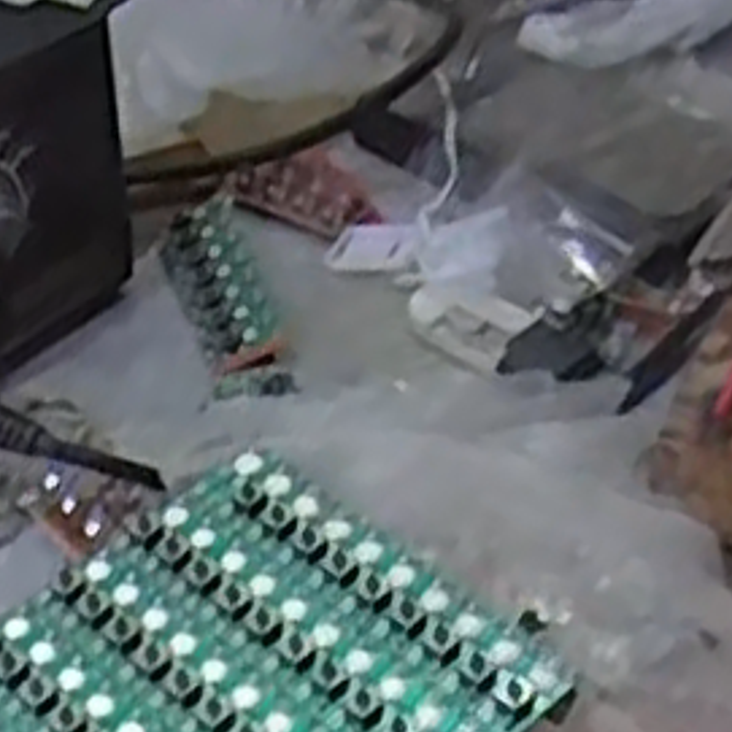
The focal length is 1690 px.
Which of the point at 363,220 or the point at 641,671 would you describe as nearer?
the point at 641,671

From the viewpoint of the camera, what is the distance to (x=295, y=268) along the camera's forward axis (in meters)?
0.49

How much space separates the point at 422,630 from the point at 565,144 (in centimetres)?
22.0

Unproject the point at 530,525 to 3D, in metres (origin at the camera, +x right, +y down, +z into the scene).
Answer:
(0.036, 0.035, 0.374)

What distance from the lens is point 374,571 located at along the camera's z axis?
0.35 m

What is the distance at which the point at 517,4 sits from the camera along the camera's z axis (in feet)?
1.72

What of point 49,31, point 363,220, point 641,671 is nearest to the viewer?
point 641,671

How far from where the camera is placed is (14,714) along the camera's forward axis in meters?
0.33

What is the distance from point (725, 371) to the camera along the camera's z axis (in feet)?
1.32

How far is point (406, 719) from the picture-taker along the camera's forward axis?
0.33m

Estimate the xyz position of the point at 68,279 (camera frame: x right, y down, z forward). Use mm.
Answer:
(-80, -24, 453)

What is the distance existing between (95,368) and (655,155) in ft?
0.60

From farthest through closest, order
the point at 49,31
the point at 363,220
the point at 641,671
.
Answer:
the point at 363,220
the point at 49,31
the point at 641,671

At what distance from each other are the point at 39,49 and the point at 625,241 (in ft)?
0.60

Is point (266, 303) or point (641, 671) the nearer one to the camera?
point (641, 671)

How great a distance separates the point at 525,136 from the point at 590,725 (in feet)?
0.76

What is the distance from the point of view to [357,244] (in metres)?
0.49

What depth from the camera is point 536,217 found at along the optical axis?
51.3 cm

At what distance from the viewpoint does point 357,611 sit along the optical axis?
0.34 meters

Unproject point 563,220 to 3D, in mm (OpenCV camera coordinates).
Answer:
(57, -43, 510)

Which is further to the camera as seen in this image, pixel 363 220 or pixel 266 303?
pixel 363 220

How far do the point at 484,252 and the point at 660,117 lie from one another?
9.3 centimetres

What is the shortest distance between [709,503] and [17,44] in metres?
0.20
